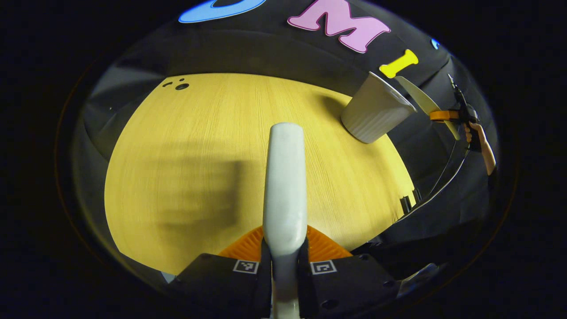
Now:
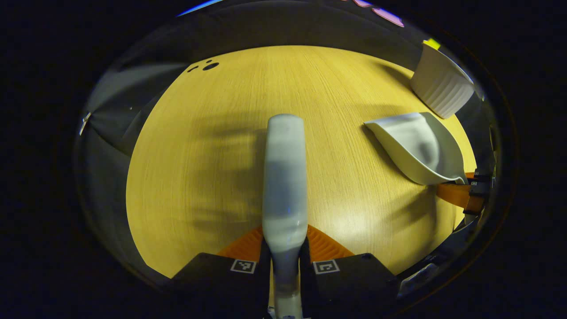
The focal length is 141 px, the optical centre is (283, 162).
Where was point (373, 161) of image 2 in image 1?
hidden
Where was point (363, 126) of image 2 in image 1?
hidden
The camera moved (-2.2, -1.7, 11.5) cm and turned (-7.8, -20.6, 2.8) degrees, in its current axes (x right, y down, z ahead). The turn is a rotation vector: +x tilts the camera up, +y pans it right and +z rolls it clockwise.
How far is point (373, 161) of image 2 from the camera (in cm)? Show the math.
Match in image 1: hidden, so can't triangulate
Depth ≈ 17.3 cm
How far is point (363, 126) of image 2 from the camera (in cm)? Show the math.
Match in image 1: hidden, so can't triangulate
Depth ≈ 19.4 cm
